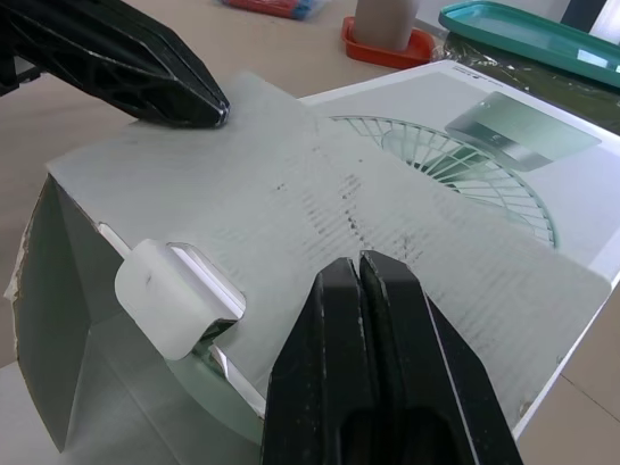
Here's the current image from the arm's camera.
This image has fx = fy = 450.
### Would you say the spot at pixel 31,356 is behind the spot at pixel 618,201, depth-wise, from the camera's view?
No.

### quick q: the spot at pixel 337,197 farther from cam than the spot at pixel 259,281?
Yes.

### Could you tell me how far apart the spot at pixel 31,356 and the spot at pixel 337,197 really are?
3.9 inches.

